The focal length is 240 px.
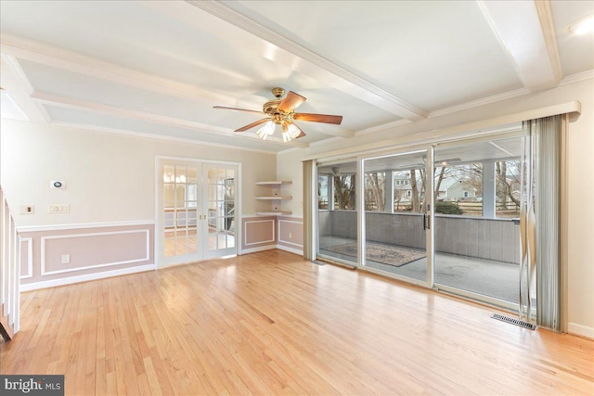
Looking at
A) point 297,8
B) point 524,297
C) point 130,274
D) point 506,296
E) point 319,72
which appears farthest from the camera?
point 130,274

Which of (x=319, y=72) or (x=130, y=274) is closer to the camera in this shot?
(x=319, y=72)

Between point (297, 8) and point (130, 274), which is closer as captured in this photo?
point (297, 8)

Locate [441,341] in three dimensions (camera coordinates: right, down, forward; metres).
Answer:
(1.34, 1.34, 2.19)

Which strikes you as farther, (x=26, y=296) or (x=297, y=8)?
(x=26, y=296)

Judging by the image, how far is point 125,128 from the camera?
13.1 feet

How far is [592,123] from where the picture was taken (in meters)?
2.21

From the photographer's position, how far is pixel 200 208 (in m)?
5.02

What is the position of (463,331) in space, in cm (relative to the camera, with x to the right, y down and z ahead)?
(166, 133, 235)

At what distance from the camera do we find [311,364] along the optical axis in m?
1.91

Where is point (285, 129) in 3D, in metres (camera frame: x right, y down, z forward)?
(-0.14, -0.81, 2.80)

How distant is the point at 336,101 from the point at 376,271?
288 cm

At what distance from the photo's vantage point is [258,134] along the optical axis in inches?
115

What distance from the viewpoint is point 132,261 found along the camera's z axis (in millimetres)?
4242

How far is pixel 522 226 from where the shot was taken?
2537mm

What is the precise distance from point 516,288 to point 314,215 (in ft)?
10.9

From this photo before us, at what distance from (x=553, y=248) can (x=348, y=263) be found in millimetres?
2829

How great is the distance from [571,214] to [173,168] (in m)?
5.73

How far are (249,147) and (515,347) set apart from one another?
5274 millimetres

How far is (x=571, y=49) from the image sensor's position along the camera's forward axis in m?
1.88

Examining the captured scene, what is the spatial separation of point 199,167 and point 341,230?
12.1 ft

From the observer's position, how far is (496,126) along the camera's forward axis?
269 centimetres

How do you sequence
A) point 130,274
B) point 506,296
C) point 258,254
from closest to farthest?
point 506,296 < point 130,274 < point 258,254
